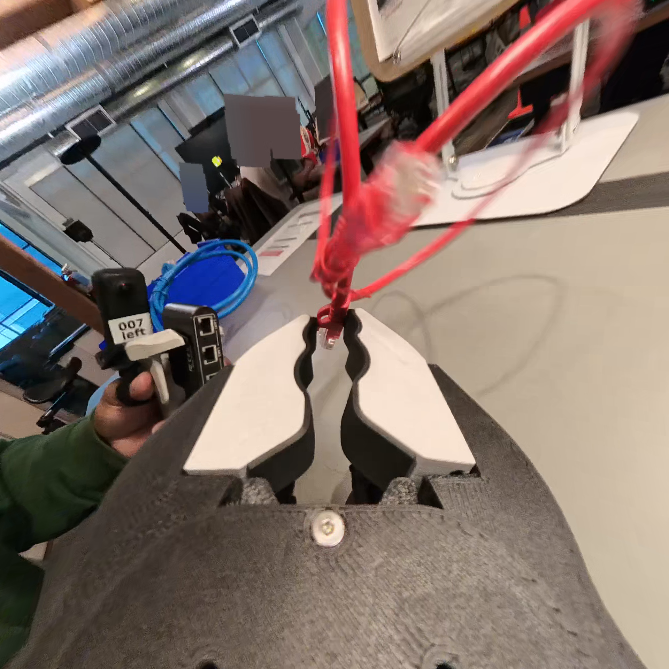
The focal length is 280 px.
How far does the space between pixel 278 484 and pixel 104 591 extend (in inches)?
1.39

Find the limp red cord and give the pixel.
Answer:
(350, 146)

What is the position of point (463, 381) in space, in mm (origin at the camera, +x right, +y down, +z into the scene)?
(88, 32, 191)

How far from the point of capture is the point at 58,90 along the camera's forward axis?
3.604m

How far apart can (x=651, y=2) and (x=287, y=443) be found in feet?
5.435

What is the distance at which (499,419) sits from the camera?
16.3cm

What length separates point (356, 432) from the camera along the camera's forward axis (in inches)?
2.87

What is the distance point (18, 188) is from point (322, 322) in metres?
7.356

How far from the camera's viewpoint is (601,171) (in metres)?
0.250

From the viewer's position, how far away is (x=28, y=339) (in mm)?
3763

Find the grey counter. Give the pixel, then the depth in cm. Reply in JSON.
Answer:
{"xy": [543, 325], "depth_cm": 18.7}

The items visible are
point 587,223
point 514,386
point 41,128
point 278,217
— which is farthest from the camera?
point 41,128

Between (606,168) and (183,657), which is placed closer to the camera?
(183,657)

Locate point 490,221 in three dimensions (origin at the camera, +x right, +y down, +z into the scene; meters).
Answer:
(0.164, -0.118, 0.295)

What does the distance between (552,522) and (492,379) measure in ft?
0.462

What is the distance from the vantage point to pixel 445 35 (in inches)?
11.83

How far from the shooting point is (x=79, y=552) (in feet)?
0.949

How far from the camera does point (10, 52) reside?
9.592 ft

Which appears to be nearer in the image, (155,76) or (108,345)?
(108,345)
